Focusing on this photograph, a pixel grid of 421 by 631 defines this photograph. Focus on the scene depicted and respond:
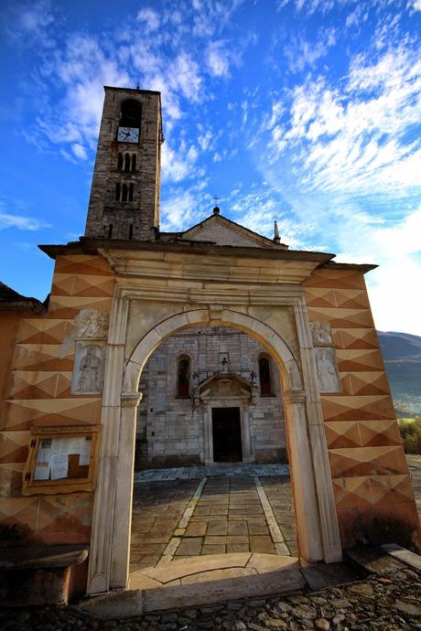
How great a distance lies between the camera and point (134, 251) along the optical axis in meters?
3.50

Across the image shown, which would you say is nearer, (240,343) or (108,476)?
(108,476)

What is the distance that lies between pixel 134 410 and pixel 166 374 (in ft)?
34.6

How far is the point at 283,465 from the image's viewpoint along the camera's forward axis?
11.7 metres

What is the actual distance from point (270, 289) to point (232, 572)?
11.0ft

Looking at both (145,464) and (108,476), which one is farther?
(145,464)

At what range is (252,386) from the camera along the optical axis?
13078 mm

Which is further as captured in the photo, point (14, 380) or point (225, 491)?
point (225, 491)

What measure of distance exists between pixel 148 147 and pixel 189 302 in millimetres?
19910

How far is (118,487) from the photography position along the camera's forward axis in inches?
114

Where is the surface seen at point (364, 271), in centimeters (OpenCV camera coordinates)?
(229, -66, 414)

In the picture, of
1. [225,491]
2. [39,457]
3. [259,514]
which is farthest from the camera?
[225,491]

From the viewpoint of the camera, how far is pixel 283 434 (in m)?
12.7

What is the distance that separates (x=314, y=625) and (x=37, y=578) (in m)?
2.25

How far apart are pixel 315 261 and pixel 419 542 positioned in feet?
11.5

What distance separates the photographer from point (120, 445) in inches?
118

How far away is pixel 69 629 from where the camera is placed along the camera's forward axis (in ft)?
6.86

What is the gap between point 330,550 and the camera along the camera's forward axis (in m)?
3.00

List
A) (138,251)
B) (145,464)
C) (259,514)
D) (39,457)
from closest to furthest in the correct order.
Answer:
(39,457), (138,251), (259,514), (145,464)

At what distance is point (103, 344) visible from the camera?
3332mm

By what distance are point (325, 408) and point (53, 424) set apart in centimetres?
311

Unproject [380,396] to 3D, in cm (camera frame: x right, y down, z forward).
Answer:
(218, 104, 357)

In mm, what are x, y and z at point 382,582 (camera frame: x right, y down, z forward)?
(1514, 2354, 2461)
